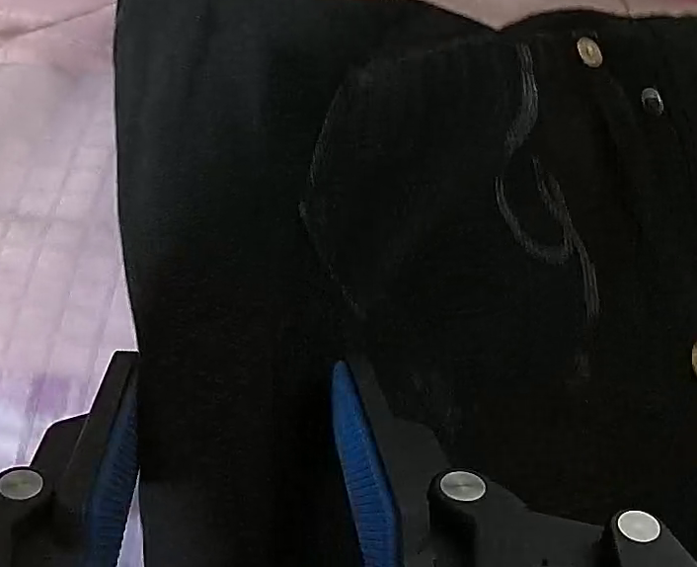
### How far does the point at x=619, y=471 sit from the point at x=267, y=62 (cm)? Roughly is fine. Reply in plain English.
Just about 15 cm.

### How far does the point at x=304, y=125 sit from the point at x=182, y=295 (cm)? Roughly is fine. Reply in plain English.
Just about 6 cm.

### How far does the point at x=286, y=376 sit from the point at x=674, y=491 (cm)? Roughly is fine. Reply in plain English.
Just about 12 cm.

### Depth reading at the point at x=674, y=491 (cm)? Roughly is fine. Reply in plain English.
15 cm from the camera.

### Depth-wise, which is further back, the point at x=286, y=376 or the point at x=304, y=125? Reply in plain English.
That's the point at x=304, y=125.

